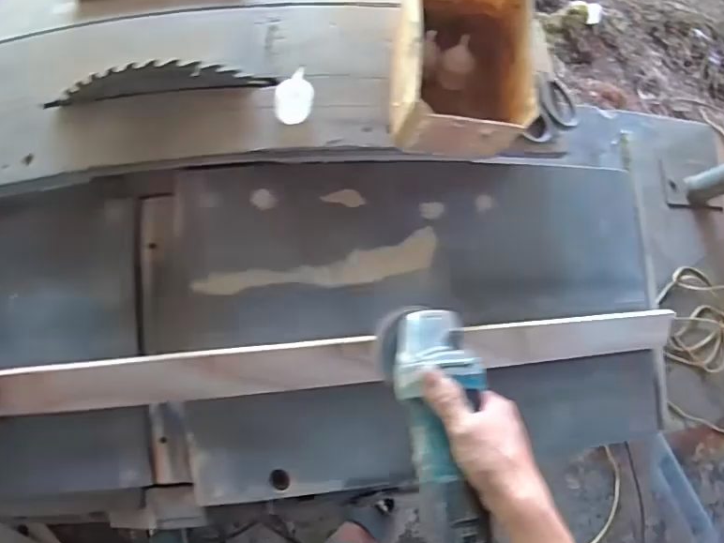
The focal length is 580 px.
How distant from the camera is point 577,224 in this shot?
0.70 metres

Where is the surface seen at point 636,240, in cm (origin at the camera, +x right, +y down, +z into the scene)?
(36.0, -4.8, 70.6)

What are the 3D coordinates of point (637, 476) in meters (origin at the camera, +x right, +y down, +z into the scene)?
(0.779, 0.586, 1.442)

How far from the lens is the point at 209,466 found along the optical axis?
576mm

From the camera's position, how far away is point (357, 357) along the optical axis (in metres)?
0.59

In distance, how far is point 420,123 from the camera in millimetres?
520

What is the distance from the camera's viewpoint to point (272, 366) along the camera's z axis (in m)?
0.59

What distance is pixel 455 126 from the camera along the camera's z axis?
1.744ft

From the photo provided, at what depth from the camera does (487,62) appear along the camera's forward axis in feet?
2.02

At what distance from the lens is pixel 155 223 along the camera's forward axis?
608mm

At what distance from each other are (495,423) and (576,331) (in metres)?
0.27

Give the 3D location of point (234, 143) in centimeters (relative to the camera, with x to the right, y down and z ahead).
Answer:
(-13.9, -13.7, 59.7)

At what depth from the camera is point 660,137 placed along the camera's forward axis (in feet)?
5.56
